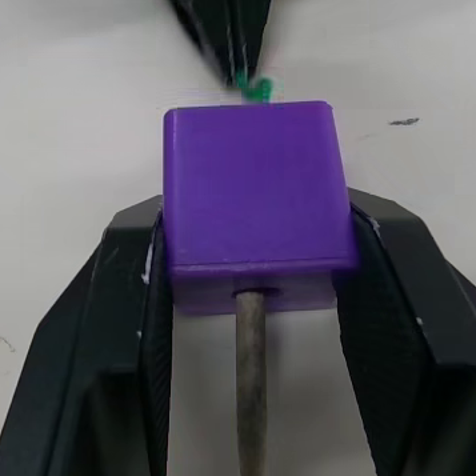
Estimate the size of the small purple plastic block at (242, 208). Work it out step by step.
True span ≈ 2.9 cm
Opposite edges: (164, 213), (348, 203)
Apparent span = sqrt((348 - 164)^2 + (213 - 203)^2) = 184 px
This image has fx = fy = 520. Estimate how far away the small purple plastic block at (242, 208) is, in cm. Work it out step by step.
Depth = focal length * true span / apparent span = 520 * 2.9 / 184 = 8.2 cm
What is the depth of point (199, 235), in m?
0.079
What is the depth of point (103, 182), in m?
0.111
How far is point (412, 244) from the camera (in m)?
0.070
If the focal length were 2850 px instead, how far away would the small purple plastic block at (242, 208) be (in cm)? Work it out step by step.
Depth = focal length * true span / apparent span = 2850 * 2.9 / 184 = 44.9 cm
